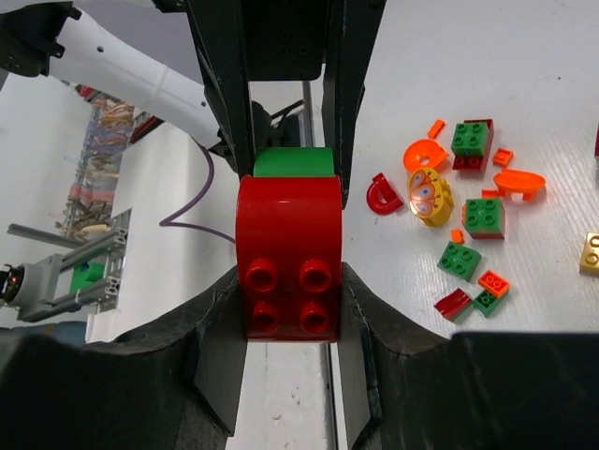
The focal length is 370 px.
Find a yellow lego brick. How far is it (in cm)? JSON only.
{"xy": [431, 201], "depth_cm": 41.0}
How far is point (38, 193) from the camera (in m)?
2.028
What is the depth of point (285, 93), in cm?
67.3
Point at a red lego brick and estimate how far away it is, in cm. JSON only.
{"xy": [287, 227], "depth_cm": 10.8}
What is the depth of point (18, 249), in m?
1.778
